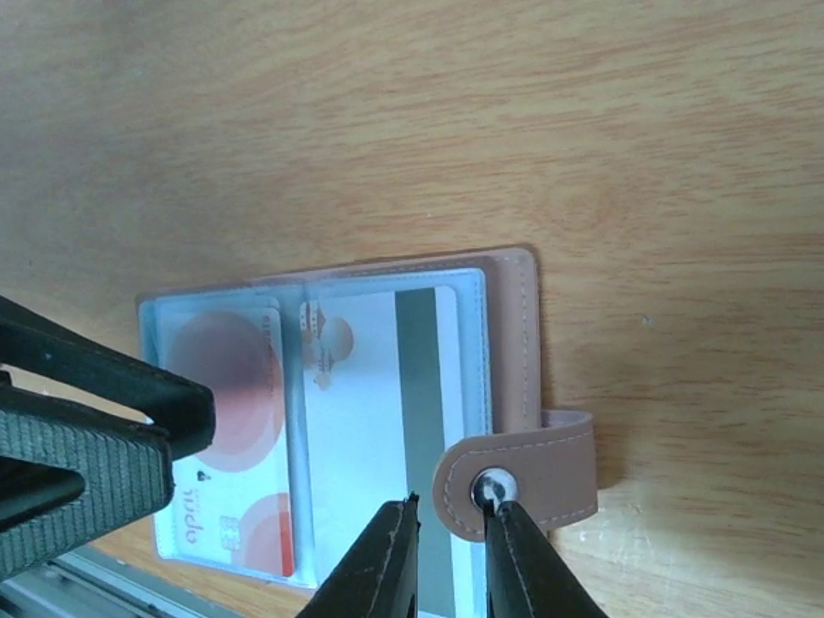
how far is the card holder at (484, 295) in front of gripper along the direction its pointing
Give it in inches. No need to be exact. 2 in forward.
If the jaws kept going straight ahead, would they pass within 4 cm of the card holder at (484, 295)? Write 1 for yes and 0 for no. 1
